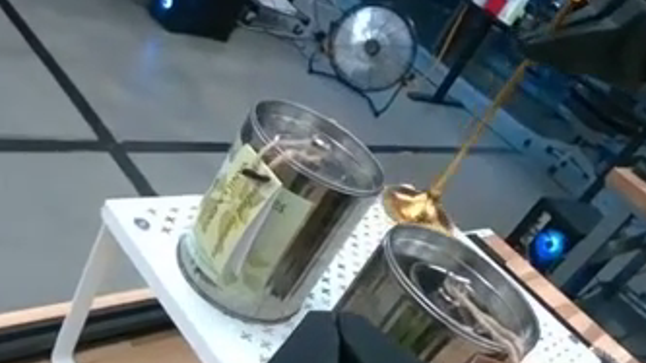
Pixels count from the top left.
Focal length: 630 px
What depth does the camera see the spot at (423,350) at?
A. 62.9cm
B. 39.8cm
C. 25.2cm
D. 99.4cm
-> C
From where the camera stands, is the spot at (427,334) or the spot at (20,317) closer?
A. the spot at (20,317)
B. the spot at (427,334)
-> B
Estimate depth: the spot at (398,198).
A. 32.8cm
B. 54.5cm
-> B
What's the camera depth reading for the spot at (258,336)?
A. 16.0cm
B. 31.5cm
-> B
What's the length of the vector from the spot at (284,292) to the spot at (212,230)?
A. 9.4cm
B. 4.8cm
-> B
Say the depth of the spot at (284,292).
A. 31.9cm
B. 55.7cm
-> A
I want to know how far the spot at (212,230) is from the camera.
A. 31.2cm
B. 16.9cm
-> A
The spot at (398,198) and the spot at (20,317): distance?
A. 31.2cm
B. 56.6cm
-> A
